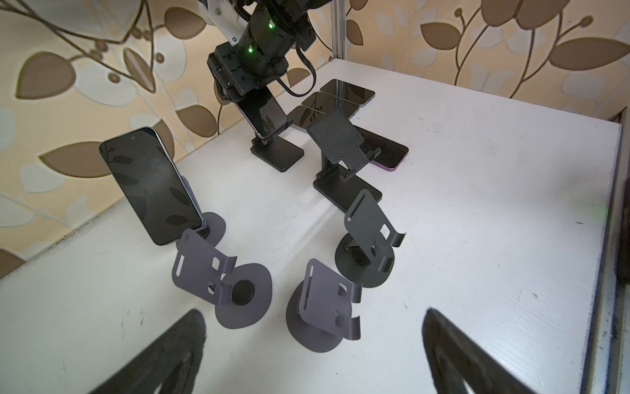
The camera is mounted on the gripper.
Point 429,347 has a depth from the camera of 8.8cm.
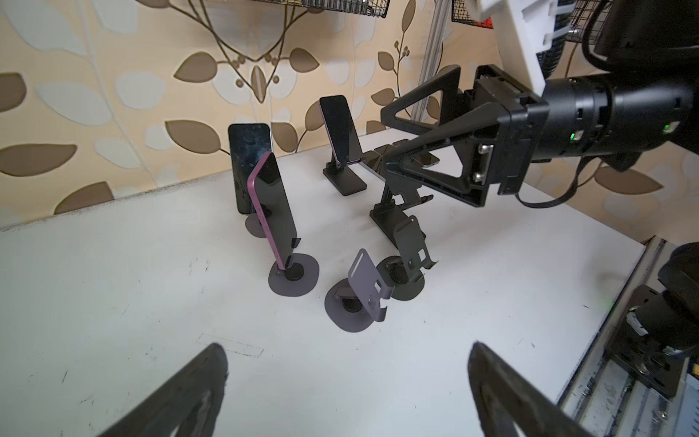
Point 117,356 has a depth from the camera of 30.9cm.
